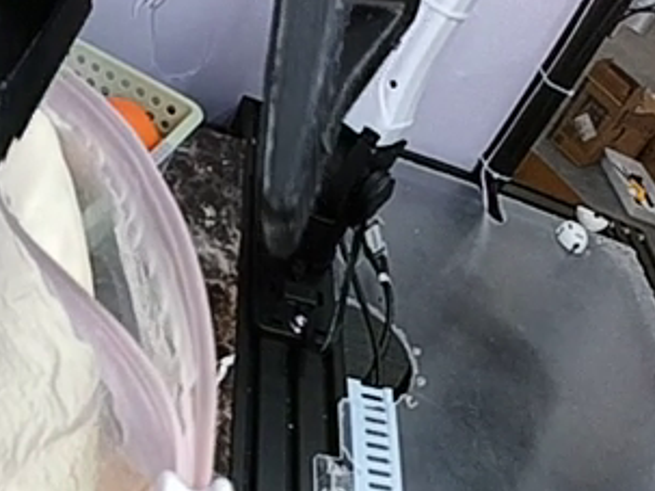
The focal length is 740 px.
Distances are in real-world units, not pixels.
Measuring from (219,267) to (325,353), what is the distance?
10.6cm

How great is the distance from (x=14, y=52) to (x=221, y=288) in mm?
448

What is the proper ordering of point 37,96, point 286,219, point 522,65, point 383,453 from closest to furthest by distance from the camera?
point 286,219 < point 37,96 < point 383,453 < point 522,65

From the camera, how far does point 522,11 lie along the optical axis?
2.348ft

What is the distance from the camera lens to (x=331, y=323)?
57.4 cm

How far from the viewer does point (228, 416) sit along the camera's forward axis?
479mm

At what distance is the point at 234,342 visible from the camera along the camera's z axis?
1.730 feet

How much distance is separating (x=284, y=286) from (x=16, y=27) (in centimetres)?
46.5

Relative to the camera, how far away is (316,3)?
9.1cm

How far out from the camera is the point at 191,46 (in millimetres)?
721

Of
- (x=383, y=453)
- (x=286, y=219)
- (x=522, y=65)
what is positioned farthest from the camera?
(x=522, y=65)

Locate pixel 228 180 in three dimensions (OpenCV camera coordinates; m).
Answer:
(-0.089, -0.058, 0.659)

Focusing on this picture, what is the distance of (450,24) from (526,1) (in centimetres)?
29.1

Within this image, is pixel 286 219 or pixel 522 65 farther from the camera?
pixel 522 65

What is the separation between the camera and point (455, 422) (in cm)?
56.8

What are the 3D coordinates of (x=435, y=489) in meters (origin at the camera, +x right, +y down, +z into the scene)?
(0.082, 0.173, 0.515)

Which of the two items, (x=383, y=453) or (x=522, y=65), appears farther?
(x=522, y=65)

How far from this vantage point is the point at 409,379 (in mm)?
580

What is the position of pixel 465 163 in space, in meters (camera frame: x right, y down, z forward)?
(0.160, -0.093, 0.845)

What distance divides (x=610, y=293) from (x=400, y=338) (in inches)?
13.38

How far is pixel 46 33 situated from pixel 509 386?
1.857 ft

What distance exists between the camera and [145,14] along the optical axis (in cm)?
69.2
